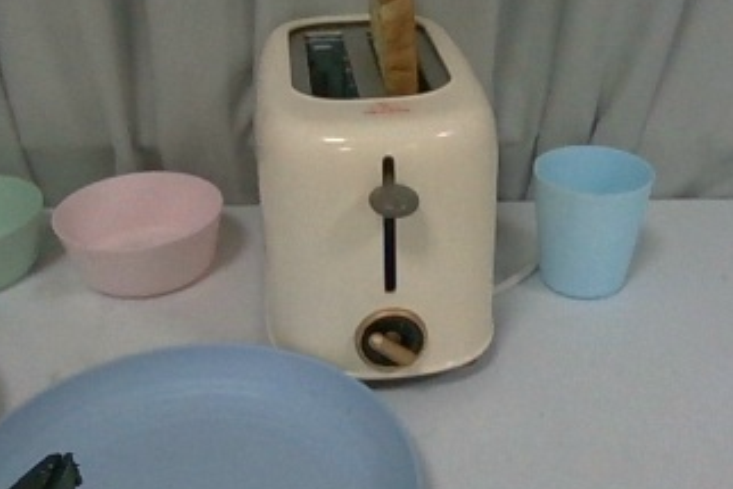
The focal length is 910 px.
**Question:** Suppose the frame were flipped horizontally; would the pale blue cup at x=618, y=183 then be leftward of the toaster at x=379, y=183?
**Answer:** yes

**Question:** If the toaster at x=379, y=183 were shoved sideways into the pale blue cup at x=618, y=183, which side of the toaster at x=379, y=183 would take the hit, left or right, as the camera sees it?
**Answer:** right

